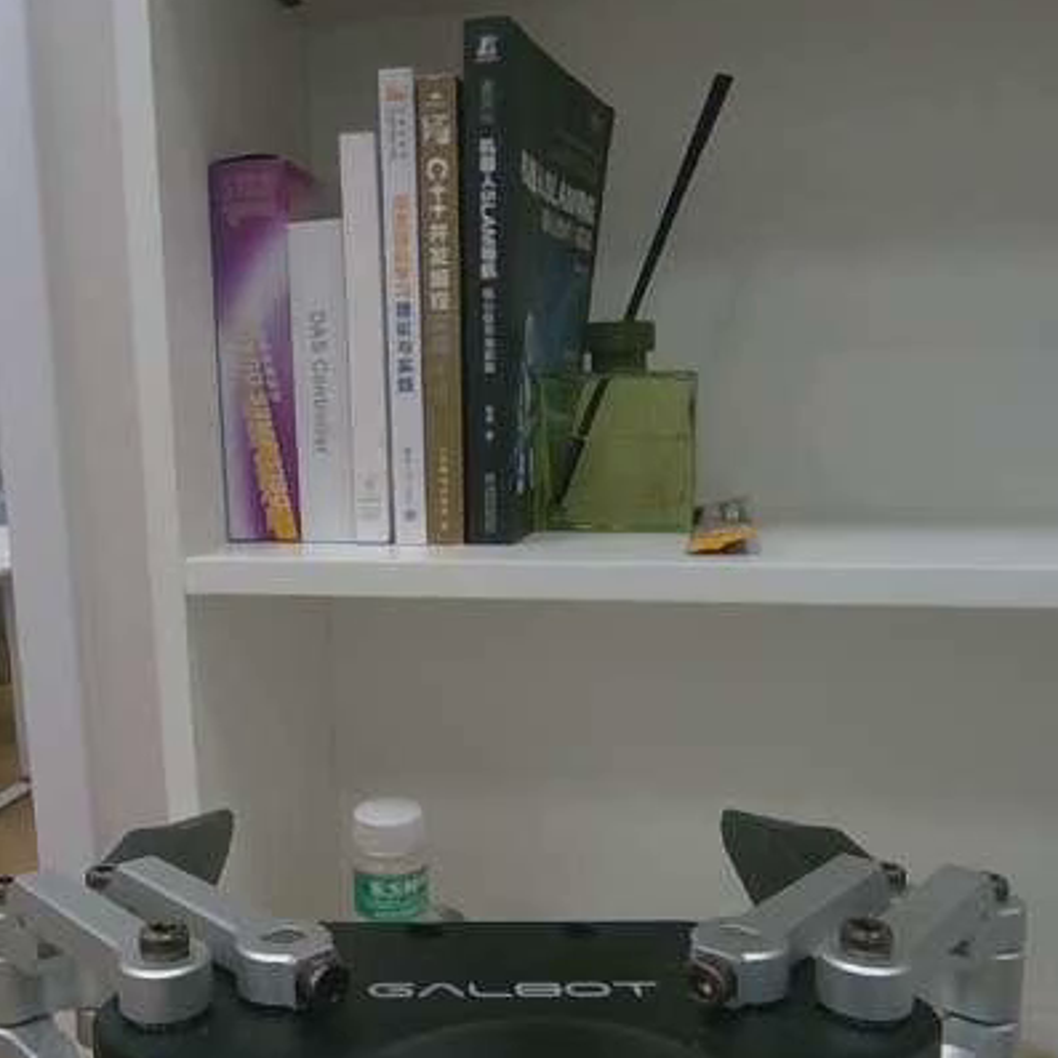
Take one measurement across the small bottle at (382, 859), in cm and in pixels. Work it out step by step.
Physical span ≈ 4.0 cm
Edges: (353, 859), (427, 859)
Span in the image = 427 − 353 = 74 px
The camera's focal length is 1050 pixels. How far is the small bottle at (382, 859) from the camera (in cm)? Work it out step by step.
Distance = focal length × physical span ÷ span in the image = 1050 × 4.0 ÷ 74 = 56.8 cm
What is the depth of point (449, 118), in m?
0.516
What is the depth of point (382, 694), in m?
0.778
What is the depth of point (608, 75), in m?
0.669
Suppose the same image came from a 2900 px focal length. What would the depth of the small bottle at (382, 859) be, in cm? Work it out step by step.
Distance = focal length × physical span ÷ span in the image = 2900 × 4.0 ÷ 74 = 156.8 cm
